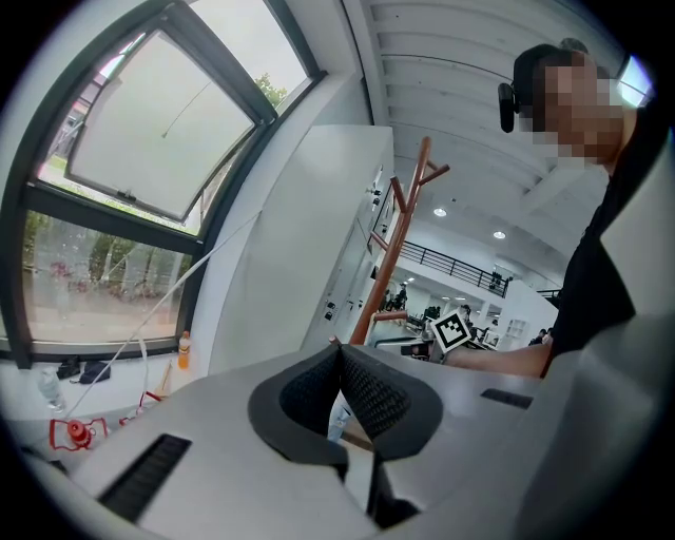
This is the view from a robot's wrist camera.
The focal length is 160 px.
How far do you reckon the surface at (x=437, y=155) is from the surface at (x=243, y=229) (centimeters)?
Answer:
I'd say 229.5 centimeters.
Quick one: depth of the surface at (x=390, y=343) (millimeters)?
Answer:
I'd estimate 331 millimeters.
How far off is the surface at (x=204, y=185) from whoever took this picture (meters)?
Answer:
Close to 0.764 meters.
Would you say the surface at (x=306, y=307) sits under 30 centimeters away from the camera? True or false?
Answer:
False.
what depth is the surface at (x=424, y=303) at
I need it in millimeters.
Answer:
Depth: 4996 millimeters.
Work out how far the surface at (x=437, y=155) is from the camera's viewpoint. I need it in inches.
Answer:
The surface at (x=437, y=155) sits about 62.1 inches away.
